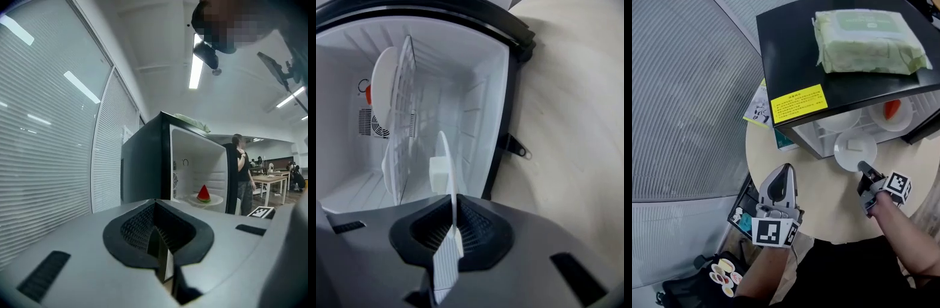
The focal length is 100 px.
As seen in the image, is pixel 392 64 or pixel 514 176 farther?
pixel 514 176

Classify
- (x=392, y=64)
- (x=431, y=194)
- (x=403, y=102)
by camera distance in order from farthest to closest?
(x=431, y=194), (x=403, y=102), (x=392, y=64)

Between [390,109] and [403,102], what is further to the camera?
[403,102]

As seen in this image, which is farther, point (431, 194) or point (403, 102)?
point (431, 194)

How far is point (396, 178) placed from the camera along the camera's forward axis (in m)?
0.177

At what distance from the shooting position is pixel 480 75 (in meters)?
0.200

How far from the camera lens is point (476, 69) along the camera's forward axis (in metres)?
0.202

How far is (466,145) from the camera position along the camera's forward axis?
270mm

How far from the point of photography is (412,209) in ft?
0.217

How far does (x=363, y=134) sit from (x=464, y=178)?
0.366 m

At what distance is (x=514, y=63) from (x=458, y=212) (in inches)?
9.64

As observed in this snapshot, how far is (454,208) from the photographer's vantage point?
9.8 cm

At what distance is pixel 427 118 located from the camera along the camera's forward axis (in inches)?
11.69

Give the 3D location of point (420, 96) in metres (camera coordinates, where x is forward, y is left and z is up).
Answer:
(0.265, 0.152, 0.181)

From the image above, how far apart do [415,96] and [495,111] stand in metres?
0.256

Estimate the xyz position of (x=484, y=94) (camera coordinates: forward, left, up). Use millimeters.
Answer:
(192, -33, 124)

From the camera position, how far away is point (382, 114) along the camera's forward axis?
11.0 cm

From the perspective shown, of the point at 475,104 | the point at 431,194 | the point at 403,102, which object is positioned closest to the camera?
the point at 403,102

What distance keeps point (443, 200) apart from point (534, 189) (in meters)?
0.146

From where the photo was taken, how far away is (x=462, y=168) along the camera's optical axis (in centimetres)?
28.5

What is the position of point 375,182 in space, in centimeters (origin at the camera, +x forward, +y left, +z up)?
(23.4, 29.1, -9.7)

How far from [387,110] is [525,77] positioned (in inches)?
10.21

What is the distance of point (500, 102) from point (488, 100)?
36mm
